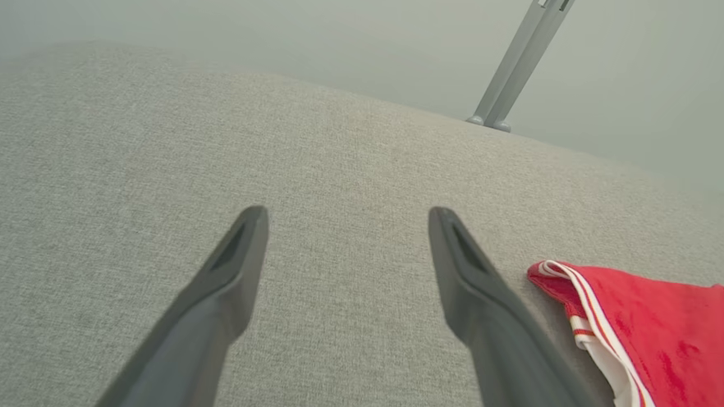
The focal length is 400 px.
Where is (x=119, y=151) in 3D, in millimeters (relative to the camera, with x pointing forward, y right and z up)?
(281, -179, 39)

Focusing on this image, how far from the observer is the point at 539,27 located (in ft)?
2.351

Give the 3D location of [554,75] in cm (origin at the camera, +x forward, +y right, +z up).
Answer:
(78.0, 36.9, 24.6)

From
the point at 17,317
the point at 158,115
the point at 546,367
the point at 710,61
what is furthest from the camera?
the point at 710,61

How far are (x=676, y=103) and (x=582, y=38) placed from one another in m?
0.268

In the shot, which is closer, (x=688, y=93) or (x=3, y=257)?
(x=3, y=257)

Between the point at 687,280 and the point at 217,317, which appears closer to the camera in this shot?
the point at 217,317

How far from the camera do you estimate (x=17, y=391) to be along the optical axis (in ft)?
0.536

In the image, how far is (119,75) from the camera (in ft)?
1.176

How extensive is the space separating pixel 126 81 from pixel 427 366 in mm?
353

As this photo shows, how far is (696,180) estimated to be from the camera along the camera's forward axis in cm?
94.4

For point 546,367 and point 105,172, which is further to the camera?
point 105,172

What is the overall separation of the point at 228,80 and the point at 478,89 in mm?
536

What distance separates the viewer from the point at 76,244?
21.9cm

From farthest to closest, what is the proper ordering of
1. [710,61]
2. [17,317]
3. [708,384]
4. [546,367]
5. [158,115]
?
[710,61] > [158,115] > [708,384] > [17,317] > [546,367]

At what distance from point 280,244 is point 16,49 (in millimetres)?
804

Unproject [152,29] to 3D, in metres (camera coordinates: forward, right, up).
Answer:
(0.683, -0.378, 0.316)

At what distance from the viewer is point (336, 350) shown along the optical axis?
22.0 centimetres

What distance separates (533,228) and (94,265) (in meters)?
0.321

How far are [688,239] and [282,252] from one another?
0.408 metres

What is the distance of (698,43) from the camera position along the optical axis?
74.2 centimetres

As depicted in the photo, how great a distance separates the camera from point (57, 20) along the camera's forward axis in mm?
663

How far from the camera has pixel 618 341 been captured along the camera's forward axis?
24.3cm
